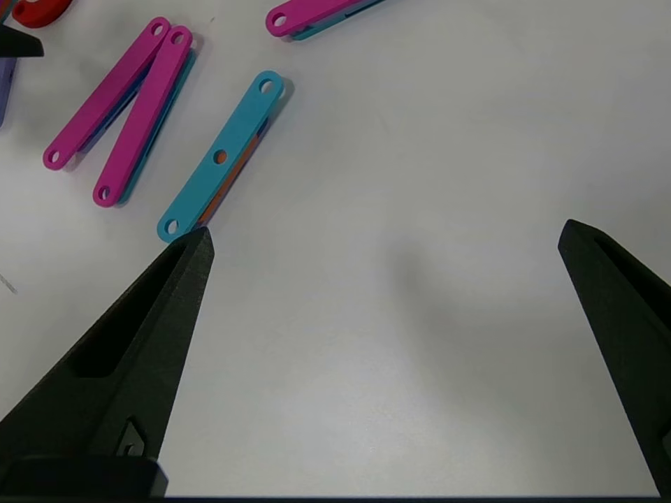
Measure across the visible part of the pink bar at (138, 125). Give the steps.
Physical size ~ 12.9 cm
Edge pixels: (101, 206), (184, 27)
Apparent size = sqrt((184 - 101)**2 + (206 - 27)**2) = 197 px
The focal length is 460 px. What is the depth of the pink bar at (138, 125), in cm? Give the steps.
Distance from the camera = focal length * physical size / apparent size = 460 * 12.9 / 197 = 30.1 cm
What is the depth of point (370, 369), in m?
0.228
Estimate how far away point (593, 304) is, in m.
0.108
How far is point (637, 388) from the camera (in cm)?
9.1
